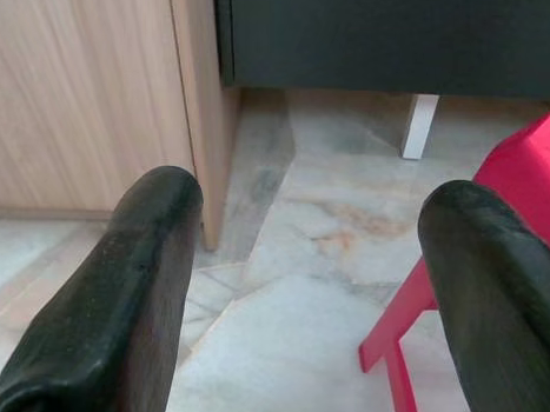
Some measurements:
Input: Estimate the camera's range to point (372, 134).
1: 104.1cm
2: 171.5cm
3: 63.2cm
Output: 1: 104.1cm
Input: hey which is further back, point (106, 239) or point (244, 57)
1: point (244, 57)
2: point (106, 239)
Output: 1: point (244, 57)
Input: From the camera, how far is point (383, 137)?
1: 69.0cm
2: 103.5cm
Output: 2: 103.5cm
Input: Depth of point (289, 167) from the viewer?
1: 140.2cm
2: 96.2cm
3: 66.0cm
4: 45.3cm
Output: 2: 96.2cm
